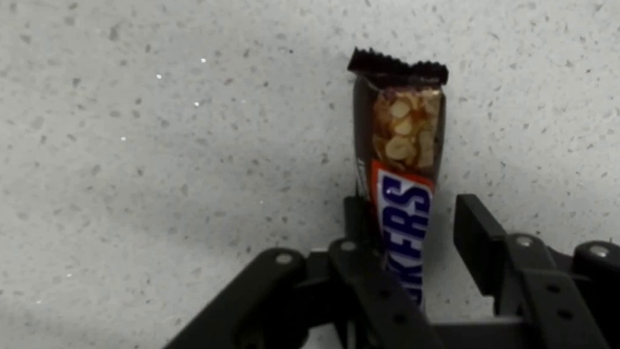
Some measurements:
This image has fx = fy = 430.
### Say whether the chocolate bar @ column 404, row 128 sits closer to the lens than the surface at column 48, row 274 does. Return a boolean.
True

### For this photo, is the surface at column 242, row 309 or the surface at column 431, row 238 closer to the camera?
The surface at column 242, row 309.

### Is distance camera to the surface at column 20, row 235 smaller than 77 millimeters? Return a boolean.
False

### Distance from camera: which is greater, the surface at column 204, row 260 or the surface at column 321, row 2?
The surface at column 204, row 260.

